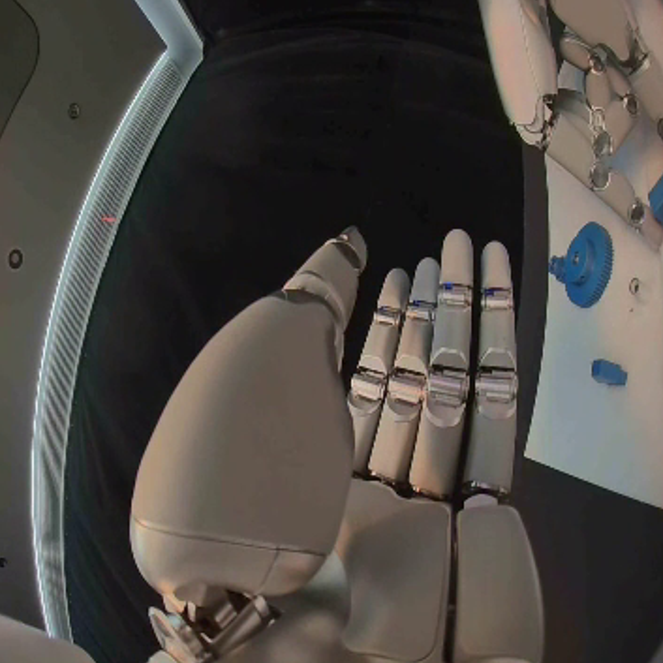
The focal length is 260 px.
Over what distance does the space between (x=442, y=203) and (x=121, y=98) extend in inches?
60.80

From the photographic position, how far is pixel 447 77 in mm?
639

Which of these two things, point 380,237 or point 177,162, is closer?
point 380,237

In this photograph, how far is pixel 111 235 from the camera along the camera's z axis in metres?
0.960

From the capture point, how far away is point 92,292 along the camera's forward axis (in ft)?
3.039

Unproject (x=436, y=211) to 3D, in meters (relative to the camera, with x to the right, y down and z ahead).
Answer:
(0.262, -0.236, 0.579)

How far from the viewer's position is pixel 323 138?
27.39 inches

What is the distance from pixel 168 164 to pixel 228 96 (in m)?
0.356

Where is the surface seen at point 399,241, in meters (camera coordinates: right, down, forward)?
(0.163, -0.173, 0.592)

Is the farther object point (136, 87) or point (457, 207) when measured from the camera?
point (136, 87)

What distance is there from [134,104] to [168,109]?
0.641 feet

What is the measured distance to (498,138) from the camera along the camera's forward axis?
0.574 m

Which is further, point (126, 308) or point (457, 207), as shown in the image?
point (126, 308)

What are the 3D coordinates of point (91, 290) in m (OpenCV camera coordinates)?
(-1.187, -0.163, 0.917)

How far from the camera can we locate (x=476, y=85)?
24.60 inches

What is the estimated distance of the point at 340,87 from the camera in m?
0.717

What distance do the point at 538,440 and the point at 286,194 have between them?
0.721m

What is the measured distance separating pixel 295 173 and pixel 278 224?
14.1cm

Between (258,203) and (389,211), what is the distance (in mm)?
386

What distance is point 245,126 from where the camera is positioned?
791mm

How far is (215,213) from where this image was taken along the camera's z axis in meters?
0.756
